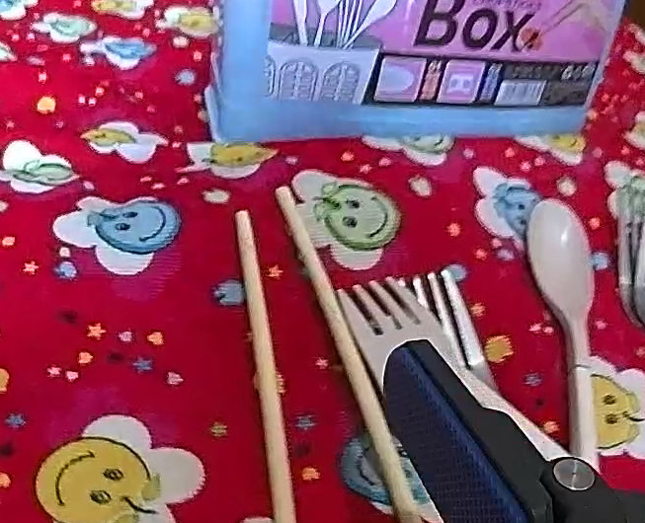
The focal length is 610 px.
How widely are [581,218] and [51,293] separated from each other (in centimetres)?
20.3

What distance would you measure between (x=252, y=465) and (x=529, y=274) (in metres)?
0.120

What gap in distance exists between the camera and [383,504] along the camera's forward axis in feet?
0.473

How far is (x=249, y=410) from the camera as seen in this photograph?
0.518 ft

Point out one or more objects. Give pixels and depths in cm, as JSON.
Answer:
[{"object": "red smiley tablecloth", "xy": [51, 264], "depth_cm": 17.0}, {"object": "cream spoon", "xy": [567, 264], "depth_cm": 21.4}]

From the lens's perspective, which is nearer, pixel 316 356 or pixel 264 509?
pixel 264 509

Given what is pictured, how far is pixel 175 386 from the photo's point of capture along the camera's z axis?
15.9 cm

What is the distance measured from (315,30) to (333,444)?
14.1cm

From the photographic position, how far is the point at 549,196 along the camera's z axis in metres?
0.242

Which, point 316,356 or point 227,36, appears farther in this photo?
point 227,36

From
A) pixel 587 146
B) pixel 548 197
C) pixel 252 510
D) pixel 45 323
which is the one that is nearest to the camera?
pixel 252 510

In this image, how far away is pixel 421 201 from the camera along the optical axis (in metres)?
0.217

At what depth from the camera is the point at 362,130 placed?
0.247 meters

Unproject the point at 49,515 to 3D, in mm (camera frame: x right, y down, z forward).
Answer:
(-58, 61, 122)

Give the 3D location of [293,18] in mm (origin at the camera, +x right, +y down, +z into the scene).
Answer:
(-7, -86, 206)

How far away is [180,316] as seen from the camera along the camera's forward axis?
0.567 feet

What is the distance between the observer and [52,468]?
13.2 cm

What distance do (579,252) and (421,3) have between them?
10.8 cm
